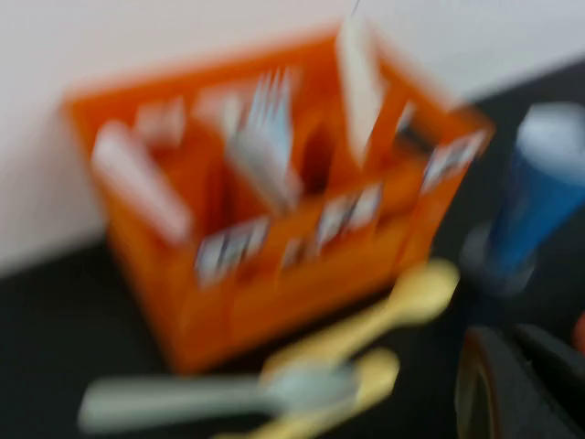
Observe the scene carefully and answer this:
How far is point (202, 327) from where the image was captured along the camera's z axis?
0.320 metres

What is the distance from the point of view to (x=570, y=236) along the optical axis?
0.419 meters

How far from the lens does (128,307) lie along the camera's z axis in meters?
0.362

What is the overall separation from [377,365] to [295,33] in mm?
226

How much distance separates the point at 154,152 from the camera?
0.359m

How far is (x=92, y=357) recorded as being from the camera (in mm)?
340

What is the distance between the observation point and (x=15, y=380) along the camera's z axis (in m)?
0.329

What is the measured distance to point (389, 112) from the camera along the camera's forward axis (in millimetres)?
368

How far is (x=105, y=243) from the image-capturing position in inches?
15.49

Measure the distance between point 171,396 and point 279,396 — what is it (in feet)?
0.207

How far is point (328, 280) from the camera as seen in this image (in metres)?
0.352

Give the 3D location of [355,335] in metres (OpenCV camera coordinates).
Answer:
(0.040, 0.074, 0.356)

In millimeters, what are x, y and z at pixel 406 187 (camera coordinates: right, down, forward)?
(65, -20, 316)

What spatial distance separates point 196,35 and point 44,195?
0.466 ft

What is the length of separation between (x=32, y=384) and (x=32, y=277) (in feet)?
0.255

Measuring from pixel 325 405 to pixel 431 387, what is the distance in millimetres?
65

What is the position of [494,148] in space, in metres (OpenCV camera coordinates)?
(0.174, -0.063, 0.477)

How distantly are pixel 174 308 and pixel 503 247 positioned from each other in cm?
23.1
